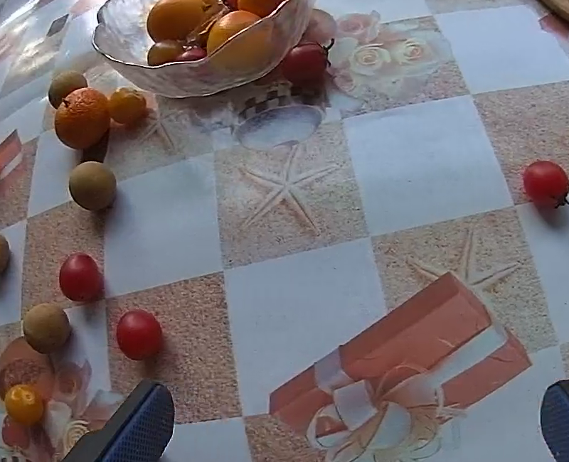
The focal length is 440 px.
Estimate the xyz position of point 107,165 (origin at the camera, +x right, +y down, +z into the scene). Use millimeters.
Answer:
(-103, -38, 236)

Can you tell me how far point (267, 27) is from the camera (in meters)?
0.183

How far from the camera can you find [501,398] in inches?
5.69

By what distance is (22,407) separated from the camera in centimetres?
17.7

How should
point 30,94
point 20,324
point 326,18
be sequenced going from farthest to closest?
point 30,94, point 326,18, point 20,324

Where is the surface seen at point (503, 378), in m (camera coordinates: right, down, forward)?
(0.084, 0.057, 0.147)

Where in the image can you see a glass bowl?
(206, 6)

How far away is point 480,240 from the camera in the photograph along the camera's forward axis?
170mm

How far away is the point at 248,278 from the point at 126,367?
7.3 centimetres

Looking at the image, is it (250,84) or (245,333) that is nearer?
(245,333)

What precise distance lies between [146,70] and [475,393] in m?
0.201

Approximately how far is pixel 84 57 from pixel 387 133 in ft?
0.764

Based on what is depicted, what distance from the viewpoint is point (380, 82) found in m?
0.211

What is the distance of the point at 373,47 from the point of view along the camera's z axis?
0.222 metres

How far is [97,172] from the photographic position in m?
0.208

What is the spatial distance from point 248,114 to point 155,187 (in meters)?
0.061

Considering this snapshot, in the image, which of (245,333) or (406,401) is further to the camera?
(245,333)

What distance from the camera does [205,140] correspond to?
223mm
